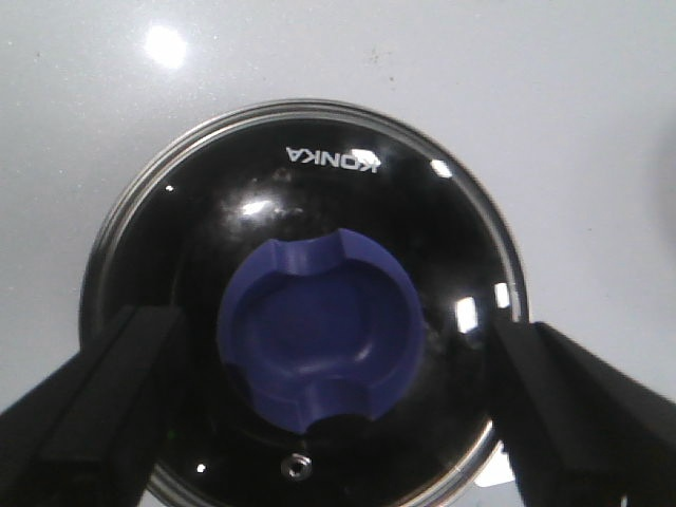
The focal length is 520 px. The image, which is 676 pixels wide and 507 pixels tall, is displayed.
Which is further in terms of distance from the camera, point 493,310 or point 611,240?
point 611,240

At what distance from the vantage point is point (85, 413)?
0.07 metres

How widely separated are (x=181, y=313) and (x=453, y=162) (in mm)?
141

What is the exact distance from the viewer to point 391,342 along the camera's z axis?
0.16 meters

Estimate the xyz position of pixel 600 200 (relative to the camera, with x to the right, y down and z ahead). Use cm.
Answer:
(15.4, -1.8, 30.7)

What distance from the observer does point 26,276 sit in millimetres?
280

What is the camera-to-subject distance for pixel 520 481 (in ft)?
0.28

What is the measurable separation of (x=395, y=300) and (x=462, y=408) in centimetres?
6.9

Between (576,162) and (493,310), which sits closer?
(493,310)

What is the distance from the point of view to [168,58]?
0.30 m

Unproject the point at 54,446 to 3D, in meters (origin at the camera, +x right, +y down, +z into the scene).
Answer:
(-0.037, 0.028, 0.068)

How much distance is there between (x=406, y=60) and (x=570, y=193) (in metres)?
0.12

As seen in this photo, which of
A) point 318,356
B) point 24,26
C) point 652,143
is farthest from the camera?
point 652,143

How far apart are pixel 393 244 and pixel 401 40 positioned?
16.1 centimetres

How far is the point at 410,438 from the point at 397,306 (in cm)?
6.7

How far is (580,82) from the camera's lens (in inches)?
12.34

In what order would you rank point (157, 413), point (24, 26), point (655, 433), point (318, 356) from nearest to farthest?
point (655, 433)
point (157, 413)
point (318, 356)
point (24, 26)

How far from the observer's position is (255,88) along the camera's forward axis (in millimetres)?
298

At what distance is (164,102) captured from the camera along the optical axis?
29.4 cm

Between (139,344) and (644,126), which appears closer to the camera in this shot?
(139,344)

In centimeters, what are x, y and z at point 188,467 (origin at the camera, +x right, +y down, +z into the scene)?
(-5.5, 8.8, 19.3)

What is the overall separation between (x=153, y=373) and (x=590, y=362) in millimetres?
72

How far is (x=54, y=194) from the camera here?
0.28m
